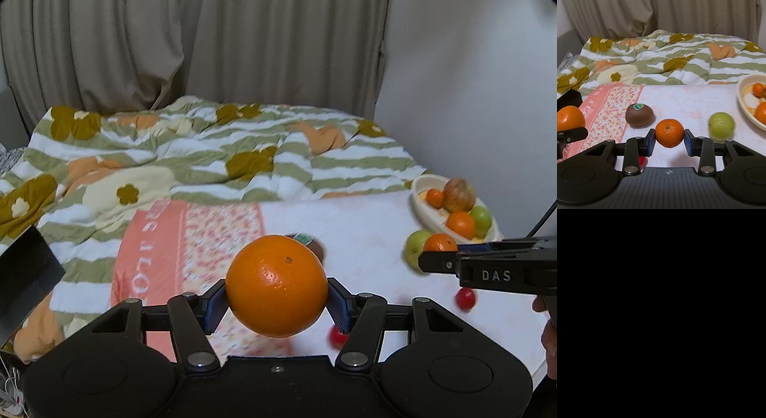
Q1. What distance separates the mandarin at (x=669, y=135) from the cloth at (x=693, y=101)?
A1. Approx. 206 millimeters

Q2. Say how far the spot at pixel (x=696, y=106) is from the spot at pixel (x=561, y=54).
A2. Approx. 1522 millimeters

Q3. Which is the far one, the cloth at (x=693, y=101) or the mandarin at (x=669, y=135)?
A3. The cloth

Q4. which one is more distant the spot at pixel (x=634, y=105) or the spot at pixel (x=581, y=60)
A4. The spot at pixel (x=581, y=60)

Q5. How far is the spot at pixel (x=696, y=106) from me, looking through this camera?
A5. Approx. 301 millimeters

Q6. How far is the spot at pixel (x=634, y=105) away from the spot at pixel (x=651, y=19)?
A6. Approx. 1240 millimeters

Q7. distance camera the spot at pixel (x=651, y=19)
A7. Approx. 1151 millimeters

